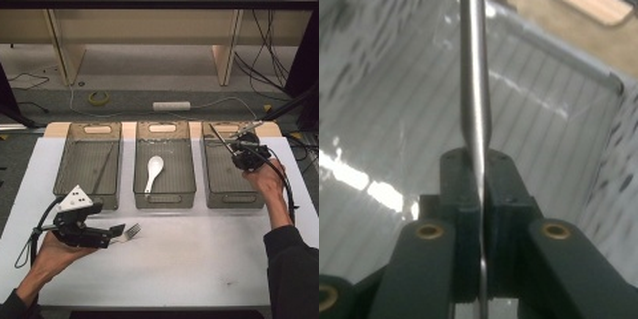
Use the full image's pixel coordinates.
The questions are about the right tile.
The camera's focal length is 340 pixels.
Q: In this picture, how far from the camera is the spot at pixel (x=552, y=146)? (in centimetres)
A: 21.6 cm
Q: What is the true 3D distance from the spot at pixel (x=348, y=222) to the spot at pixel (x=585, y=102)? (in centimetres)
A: 16.7 cm
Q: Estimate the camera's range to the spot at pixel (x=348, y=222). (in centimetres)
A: 16.6 cm
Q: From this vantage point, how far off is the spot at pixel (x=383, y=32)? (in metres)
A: 0.187 m
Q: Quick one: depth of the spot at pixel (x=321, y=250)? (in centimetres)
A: 15.8 cm
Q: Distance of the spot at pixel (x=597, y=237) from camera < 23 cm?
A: Yes
